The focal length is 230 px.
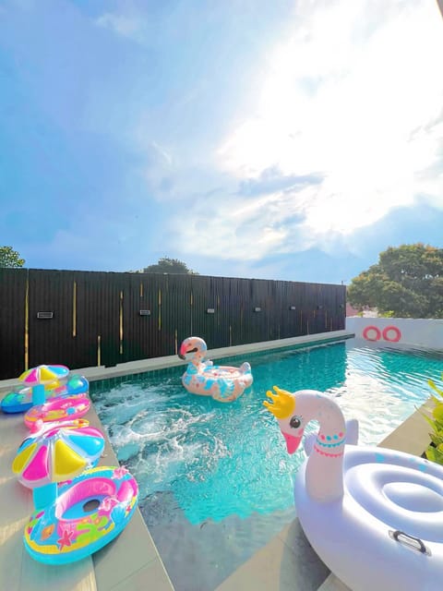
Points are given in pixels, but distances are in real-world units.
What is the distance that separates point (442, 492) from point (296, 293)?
32.4ft

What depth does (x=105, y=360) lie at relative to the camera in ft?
20.0

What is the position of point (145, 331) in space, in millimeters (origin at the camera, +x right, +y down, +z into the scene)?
(-2258, 1081, 6746)

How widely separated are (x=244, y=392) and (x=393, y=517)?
364 cm

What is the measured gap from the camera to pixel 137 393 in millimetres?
4680

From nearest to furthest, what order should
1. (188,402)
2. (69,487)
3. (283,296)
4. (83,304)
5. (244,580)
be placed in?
(244,580), (69,487), (188,402), (83,304), (283,296)

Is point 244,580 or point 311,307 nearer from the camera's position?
point 244,580

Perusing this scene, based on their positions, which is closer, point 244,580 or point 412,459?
point 244,580

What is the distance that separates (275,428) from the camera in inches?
134

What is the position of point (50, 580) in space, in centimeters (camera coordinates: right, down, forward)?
(-98, 163, 130)

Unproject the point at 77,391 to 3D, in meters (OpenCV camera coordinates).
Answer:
(-2.45, 1.63, 3.89)

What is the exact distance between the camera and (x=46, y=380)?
3.01 metres

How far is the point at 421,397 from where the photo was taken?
15.3 feet

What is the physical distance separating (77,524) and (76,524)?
2cm

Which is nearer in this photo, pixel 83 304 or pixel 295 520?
pixel 295 520

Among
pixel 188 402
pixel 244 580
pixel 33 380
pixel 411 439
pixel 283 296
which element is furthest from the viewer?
pixel 283 296

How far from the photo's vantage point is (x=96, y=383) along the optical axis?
518 cm

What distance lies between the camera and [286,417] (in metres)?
1.43

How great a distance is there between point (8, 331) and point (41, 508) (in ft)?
16.3

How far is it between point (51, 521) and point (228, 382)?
9.65ft

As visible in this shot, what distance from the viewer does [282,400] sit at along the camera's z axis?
144 cm

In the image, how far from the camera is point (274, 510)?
2.11 m

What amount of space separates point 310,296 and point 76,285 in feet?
32.8
